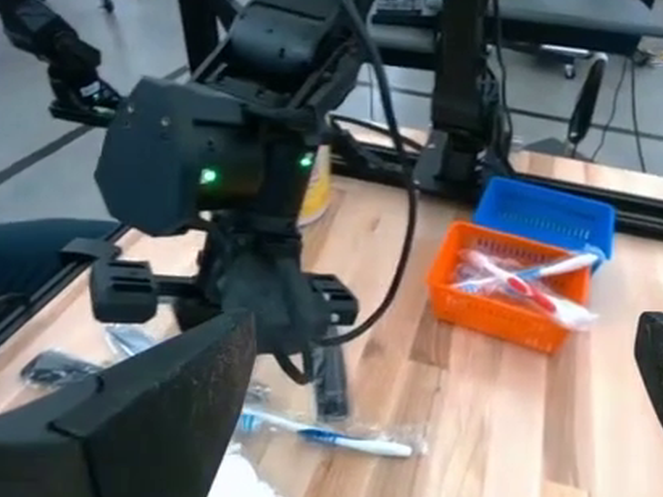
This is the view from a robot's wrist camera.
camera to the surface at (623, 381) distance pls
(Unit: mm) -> That's 473 mm.
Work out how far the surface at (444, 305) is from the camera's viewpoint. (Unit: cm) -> Approximately 52.0 cm.
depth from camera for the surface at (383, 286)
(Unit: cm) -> Somewhere near 58.0 cm.
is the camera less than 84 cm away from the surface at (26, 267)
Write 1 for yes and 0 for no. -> 1
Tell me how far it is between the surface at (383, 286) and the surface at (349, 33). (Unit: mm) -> Estimated: 322 mm.
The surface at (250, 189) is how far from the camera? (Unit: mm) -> I'd say 303 mm.
